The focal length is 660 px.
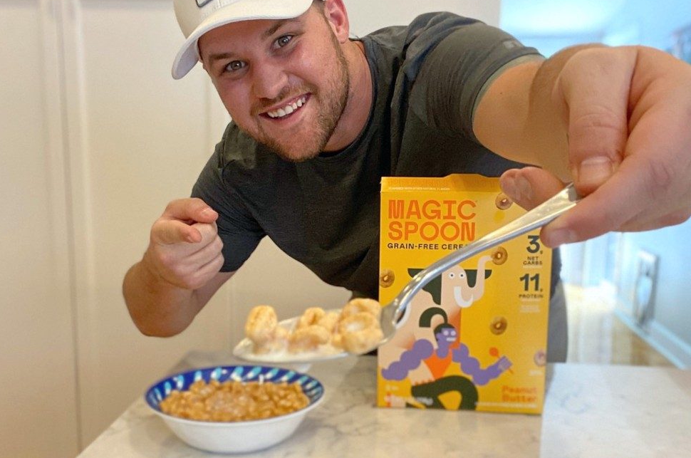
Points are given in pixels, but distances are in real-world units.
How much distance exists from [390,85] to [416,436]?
52 centimetres

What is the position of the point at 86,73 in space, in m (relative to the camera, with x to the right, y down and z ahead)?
(-0.61, -0.37, 1.57)

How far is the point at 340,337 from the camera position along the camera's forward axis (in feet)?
2.58

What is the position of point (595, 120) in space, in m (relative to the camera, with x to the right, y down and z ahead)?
(0.17, -0.07, 0.45)

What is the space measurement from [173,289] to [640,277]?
3.32m

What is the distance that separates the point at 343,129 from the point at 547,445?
0.56m

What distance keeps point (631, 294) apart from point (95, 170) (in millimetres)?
3335

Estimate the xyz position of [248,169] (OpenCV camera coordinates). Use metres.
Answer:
(-0.16, -0.10, 1.10)

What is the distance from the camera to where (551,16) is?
4320 mm

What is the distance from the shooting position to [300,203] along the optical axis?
110cm

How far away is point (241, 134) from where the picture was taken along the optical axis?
1.14 metres

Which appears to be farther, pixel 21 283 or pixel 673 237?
pixel 673 237

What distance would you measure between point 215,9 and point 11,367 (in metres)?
1.23

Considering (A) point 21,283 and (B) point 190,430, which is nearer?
(B) point 190,430

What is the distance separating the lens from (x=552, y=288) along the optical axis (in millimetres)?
1122

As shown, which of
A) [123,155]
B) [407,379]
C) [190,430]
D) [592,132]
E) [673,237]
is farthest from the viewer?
[673,237]

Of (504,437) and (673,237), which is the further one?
(673,237)

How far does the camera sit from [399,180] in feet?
3.08

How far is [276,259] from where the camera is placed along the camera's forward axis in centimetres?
156

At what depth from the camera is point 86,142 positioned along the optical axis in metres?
1.59

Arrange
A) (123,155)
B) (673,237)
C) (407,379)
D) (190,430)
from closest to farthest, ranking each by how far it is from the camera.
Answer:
(190,430) → (407,379) → (123,155) → (673,237)

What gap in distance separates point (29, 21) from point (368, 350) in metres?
1.27

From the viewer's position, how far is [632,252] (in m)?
3.95
